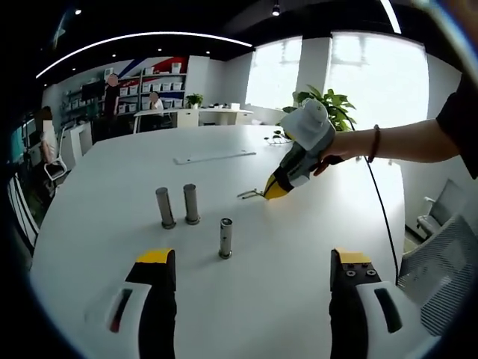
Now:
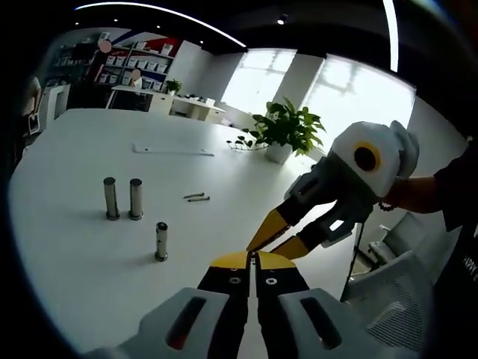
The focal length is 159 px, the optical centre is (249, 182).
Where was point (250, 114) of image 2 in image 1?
[278, 108]
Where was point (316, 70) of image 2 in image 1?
[327, 51]
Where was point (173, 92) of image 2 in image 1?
[196, 105]
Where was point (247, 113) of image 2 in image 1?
[274, 109]
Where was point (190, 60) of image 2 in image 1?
[202, 72]
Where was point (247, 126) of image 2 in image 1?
[279, 121]
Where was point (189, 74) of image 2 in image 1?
[206, 85]
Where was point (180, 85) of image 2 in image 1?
[201, 97]
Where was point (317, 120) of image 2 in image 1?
[345, 100]
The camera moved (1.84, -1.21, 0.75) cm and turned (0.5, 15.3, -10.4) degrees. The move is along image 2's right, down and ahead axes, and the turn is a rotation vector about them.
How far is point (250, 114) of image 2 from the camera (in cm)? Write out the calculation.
Same point in image 1: (278, 108)
Lens distortion: too large to triangulate
Depth by eye ≈ 343.9 cm
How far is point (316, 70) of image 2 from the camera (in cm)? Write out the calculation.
Same point in image 1: (327, 51)
Lens distortion: too large to triangulate
Depth by eye ≈ 216.9 cm
